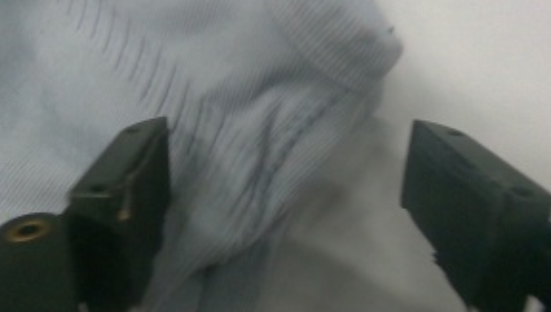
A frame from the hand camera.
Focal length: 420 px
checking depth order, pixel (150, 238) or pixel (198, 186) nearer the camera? Pixel (150, 238)
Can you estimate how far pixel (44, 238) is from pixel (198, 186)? 0.045 meters
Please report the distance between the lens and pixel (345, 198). 0.126 meters
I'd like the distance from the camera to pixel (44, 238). 0.060 meters
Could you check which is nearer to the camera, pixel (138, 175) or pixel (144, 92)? Pixel (138, 175)
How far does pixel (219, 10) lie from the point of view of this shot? 0.129 meters
